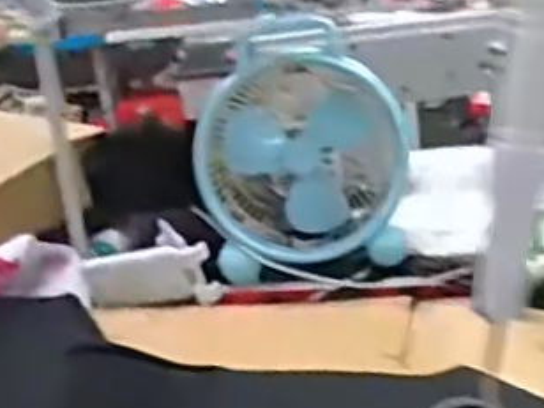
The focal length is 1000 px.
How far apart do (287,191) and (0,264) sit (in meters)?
0.307

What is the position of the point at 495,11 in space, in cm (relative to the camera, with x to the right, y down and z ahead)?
(25.6, -22.1, 114.5)

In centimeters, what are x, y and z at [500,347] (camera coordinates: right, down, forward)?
(17.9, 11.2, 78.2)

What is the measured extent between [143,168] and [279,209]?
29.0cm

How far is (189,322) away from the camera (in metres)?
0.930

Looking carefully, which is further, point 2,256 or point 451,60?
point 451,60

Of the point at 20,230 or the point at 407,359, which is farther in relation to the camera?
the point at 20,230

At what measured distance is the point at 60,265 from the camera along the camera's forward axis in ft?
3.359

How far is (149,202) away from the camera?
1.291 m

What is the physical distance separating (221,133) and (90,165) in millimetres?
264

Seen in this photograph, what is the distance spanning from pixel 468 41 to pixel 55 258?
525 millimetres

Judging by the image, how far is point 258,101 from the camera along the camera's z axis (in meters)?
1.063

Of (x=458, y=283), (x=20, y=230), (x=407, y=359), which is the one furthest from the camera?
(x=20, y=230)

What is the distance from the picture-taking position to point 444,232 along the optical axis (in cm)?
108.0

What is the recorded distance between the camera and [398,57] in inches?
45.39

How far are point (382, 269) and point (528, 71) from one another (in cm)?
31.0

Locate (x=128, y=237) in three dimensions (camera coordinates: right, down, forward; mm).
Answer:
(-164, 38, 1129)

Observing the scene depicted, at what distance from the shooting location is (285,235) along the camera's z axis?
41.92 inches

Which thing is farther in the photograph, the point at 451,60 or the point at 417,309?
the point at 451,60

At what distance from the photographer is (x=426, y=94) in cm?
116.3

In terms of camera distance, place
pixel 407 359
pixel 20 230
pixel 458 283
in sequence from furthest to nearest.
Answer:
1. pixel 20 230
2. pixel 458 283
3. pixel 407 359

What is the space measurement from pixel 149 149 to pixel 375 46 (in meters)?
0.330

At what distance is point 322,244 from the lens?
107.3 cm
